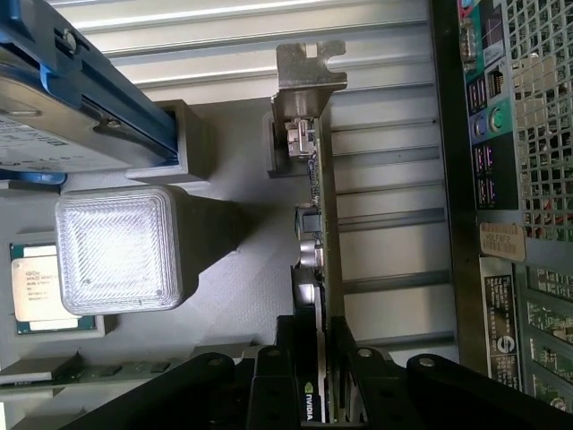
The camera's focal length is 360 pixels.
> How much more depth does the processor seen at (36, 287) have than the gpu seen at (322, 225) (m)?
0.061
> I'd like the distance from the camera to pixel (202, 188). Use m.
0.215
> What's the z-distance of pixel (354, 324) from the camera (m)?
0.224
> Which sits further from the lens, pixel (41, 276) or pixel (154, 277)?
pixel (41, 276)
